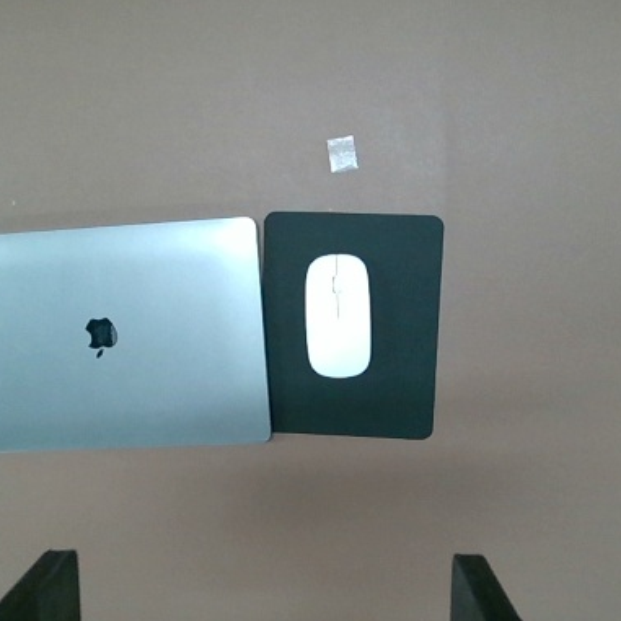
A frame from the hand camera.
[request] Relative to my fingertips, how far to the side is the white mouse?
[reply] Right 0.037 m
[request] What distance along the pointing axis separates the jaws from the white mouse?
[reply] Approximately 0.420 m
